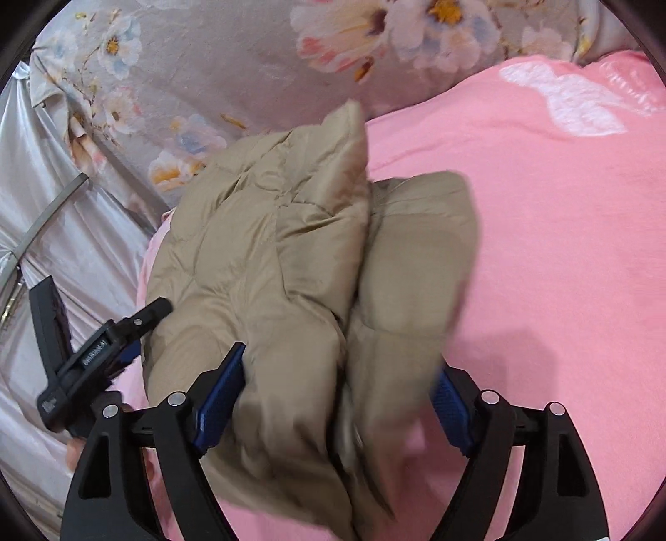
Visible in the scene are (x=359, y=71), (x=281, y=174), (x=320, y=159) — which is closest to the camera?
(x=320, y=159)

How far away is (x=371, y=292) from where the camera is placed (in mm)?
128

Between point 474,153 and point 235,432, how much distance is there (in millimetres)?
301

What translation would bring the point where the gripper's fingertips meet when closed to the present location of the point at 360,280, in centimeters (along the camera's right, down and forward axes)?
(1.2, -3.6, 0.6)

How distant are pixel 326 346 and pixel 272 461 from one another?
2.06 inches

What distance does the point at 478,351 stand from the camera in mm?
124

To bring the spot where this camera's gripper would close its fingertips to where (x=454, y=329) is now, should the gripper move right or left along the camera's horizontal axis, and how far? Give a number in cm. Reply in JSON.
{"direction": "right", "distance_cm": 7.0}

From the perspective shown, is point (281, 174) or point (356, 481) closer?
point (356, 481)

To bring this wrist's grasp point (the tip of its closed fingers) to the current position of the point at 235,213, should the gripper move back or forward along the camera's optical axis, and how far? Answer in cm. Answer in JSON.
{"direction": "forward", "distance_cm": 5.6}

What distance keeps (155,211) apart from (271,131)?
433mm

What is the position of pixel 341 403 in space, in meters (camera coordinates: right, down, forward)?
(0.003, 0.054, 0.104)

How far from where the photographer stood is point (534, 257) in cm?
13.2

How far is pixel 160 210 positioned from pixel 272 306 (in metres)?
0.739

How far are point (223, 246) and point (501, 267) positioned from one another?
19.3 cm

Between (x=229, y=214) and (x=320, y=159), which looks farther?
(x=229, y=214)

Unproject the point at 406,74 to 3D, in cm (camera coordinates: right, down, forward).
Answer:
(12.6, -36.2, 33.5)

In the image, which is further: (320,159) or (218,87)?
(218,87)

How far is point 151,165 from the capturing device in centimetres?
52.1

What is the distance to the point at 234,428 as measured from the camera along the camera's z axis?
0.087 meters

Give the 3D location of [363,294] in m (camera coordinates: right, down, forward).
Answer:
(0.015, 0.007, 0.130)

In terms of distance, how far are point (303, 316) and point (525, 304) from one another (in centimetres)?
12.6

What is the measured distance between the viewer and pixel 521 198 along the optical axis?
0.527 ft

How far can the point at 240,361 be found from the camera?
0.333ft

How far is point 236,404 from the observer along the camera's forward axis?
0.090 m

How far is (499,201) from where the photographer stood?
0.173 metres

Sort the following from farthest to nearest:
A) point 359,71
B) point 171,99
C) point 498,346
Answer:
point 171,99, point 359,71, point 498,346

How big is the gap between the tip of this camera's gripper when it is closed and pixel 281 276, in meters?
0.048
